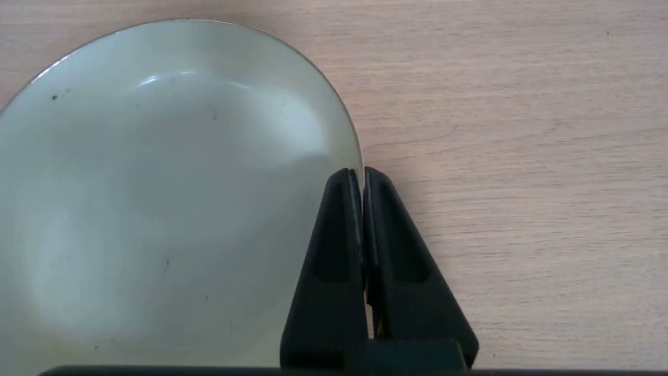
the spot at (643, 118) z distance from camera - 15.8 centimeters.
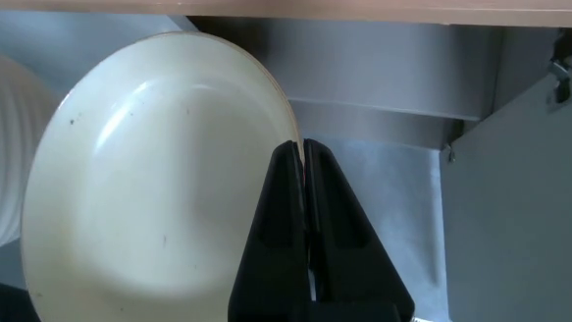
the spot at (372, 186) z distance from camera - 93.7 centimeters.
